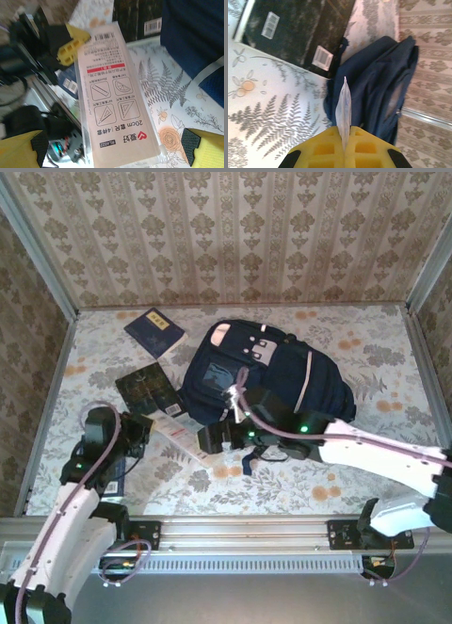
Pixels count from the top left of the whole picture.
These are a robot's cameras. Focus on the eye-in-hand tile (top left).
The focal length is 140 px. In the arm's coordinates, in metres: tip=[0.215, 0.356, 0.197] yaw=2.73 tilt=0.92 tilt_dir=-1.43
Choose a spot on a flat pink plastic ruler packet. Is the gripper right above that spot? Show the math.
Flat pink plastic ruler packet: pixel (115, 98)
Where the gripper would land: (153, 131)
Offset right in the picture ≈ -0.037 m
Offset up in the picture ≈ 0.040 m
Picture right, in the arm's axes = (cos(yaw), sin(yaw)) = (cos(2.73), sin(2.73)) = (-0.916, 0.400)
Picture up, in the arm's axes = (-sin(yaw), cos(yaw)) = (-0.400, -0.916)
Move = offset right * picture right + offset up * picture up = -0.037 * (-0.916, 0.400) + 0.040 * (-0.400, -0.916) = (0.018, -0.051) m
Goal = tip + move = (0.215, 0.356) + (0.018, -0.051) = (0.233, 0.305) m
Length of the move = sqrt(0.018^2 + (-0.051)^2) = 0.054 m
Lined up (within 0.02 m)? 0.054 >= 0.02, so no
